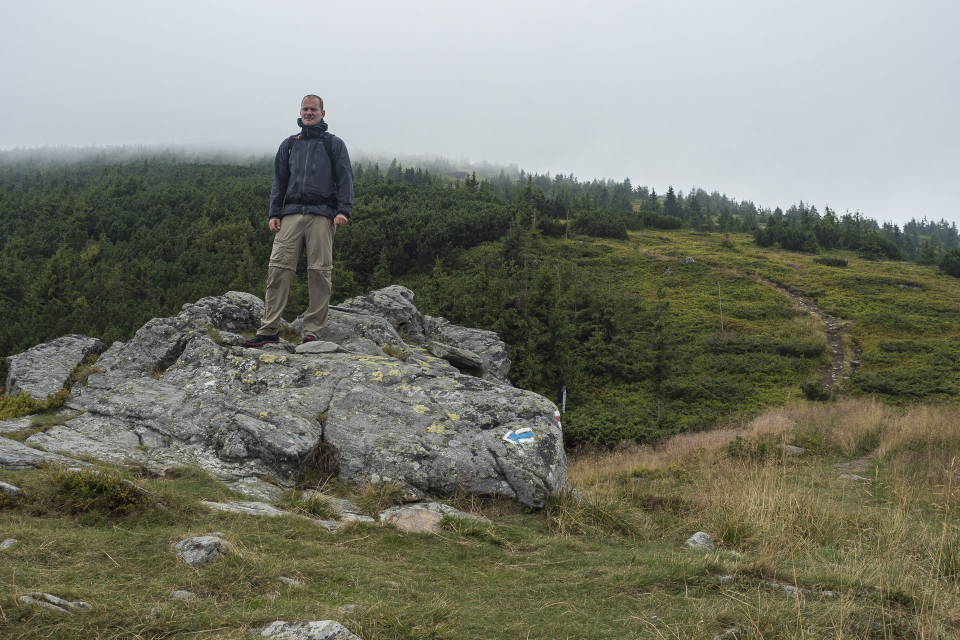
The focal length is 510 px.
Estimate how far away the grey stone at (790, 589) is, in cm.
389.2
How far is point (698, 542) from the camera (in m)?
5.676
